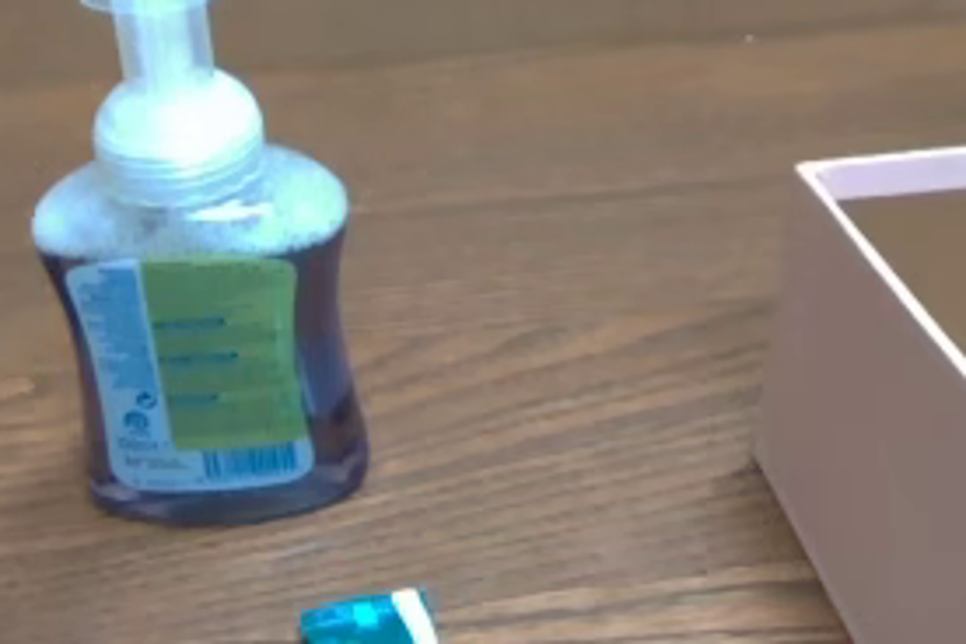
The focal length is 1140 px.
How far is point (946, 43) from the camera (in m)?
0.641
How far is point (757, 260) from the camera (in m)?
0.450
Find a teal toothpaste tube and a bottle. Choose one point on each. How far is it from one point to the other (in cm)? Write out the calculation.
Teal toothpaste tube: pixel (369, 635), depth ~ 28.5 cm
Bottle: pixel (190, 225), depth ~ 27.9 cm
Difference in the image plane ~ 11.2 cm
Depth difference = 28.5 - 27.9 = 0.6 cm
Total distance = sqrt(difference in the image plane**2 + depth difference**2) = sqrt(11.2**2 + 0.6**2) = 11.2 cm
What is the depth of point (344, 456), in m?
0.331
